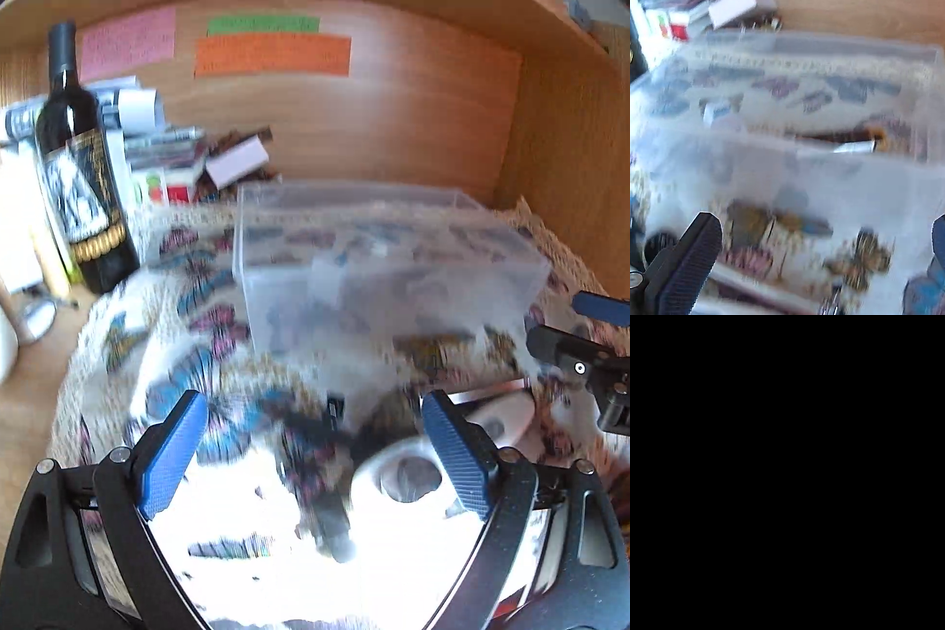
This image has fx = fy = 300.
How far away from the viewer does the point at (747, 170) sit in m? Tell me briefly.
Roughly 0.199 m.
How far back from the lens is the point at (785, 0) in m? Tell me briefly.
The depth is 0.399 m.
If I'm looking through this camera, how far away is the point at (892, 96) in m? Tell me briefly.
It's roughly 0.310 m from the lens.
